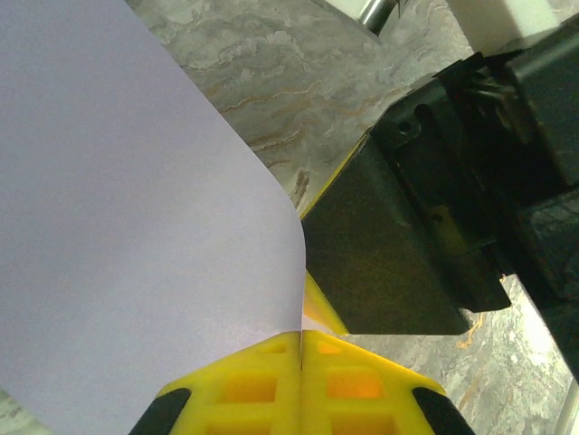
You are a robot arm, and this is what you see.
the paper at pixel (154, 257) forward separation from the gripper tips along the approach axis (cm)	3.7
end effector aim correction toward the paper at pixel (154, 257) (cm; positive means right and up)	(-5.1, +0.5)
